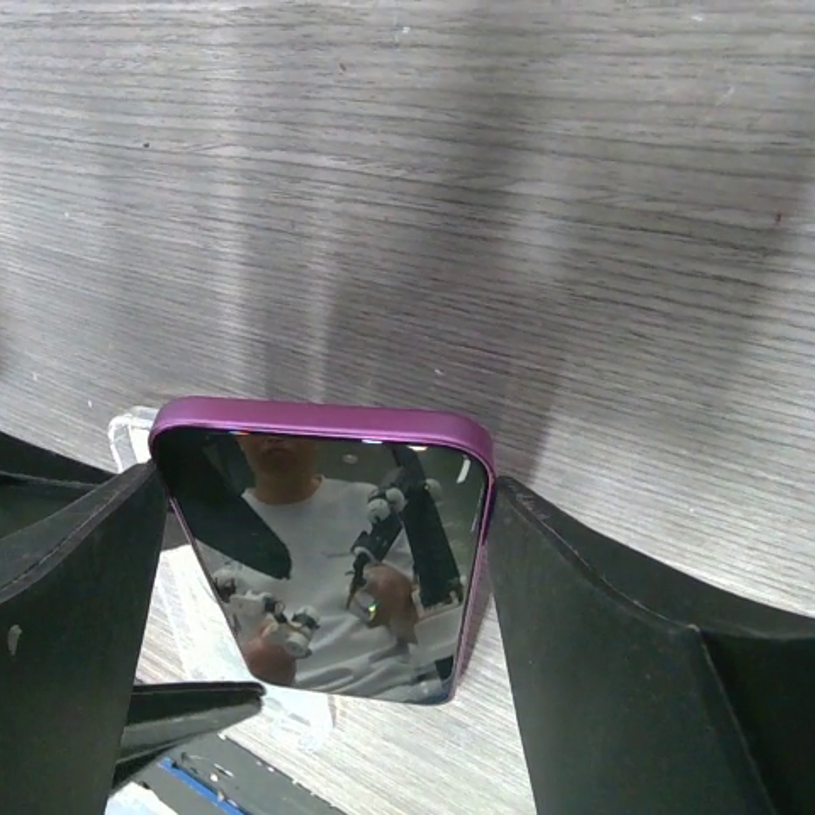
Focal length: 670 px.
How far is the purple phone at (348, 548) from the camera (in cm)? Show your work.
Actual span ~ 6.6 cm
Opposite edges: (186, 531), (478, 563)
Span in the image = sqrt((478 - 186)**2 + (563 - 531)**2) = 294 px
Distance from the camera = focal length * actual span / span in the image = 670 * 6.6 / 294 = 15.0 cm
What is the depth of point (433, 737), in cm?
24.4
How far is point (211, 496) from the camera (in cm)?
14.3
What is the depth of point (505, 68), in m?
0.139
